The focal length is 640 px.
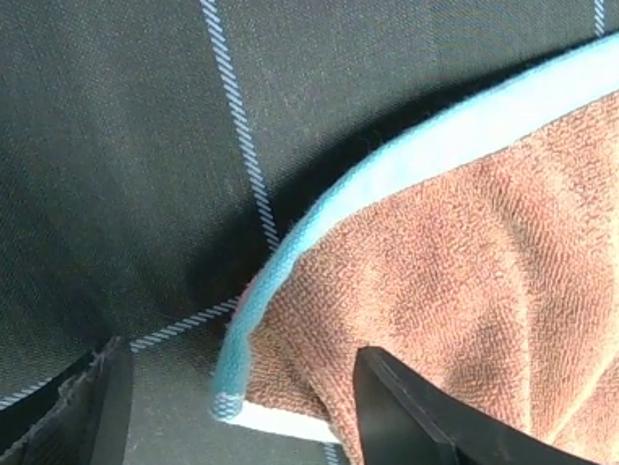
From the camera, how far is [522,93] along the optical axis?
168 millimetres

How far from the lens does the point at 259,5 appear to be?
14.3 cm

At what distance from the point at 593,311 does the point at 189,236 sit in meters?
0.131

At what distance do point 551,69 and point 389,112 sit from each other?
0.150ft

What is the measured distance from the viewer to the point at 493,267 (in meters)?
0.180

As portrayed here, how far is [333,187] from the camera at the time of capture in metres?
0.151

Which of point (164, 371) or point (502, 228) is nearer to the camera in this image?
point (164, 371)

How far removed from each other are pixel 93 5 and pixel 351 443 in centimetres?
12.5

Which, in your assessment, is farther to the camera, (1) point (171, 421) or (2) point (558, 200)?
(2) point (558, 200)

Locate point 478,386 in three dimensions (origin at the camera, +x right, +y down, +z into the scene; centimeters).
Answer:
(5.0, 4.6, 19.1)

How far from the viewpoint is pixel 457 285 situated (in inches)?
6.96

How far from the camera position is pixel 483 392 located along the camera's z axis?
0.191 meters

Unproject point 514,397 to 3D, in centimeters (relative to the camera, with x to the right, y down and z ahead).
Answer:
(6.1, 5.0, 19.3)

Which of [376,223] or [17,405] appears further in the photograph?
[376,223]

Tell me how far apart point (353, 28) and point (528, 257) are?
8.1 centimetres

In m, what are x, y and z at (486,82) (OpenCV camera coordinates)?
(0.046, -0.039, 0.176)

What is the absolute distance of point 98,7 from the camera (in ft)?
0.420

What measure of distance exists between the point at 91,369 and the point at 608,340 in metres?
0.168

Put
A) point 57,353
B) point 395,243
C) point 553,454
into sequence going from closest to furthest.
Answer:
point 553,454 → point 57,353 → point 395,243

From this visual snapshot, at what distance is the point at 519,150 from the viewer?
0.172 meters

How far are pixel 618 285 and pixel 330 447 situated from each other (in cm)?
10.4

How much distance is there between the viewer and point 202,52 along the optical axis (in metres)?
0.140

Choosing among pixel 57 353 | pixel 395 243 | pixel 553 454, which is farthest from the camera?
pixel 395 243
